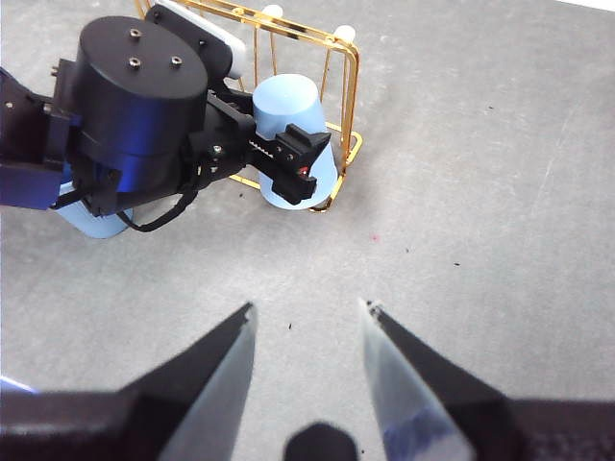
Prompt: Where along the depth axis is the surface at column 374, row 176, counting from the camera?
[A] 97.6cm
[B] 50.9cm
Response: B

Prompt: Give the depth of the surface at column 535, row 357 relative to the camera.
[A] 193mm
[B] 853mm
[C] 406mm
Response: C

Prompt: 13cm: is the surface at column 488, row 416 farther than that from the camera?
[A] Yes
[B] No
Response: B

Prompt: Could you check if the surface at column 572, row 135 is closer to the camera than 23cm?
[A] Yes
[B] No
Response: B

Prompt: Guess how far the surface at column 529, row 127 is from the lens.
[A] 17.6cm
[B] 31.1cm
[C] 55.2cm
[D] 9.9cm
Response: C

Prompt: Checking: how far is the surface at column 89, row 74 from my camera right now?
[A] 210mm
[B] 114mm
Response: A

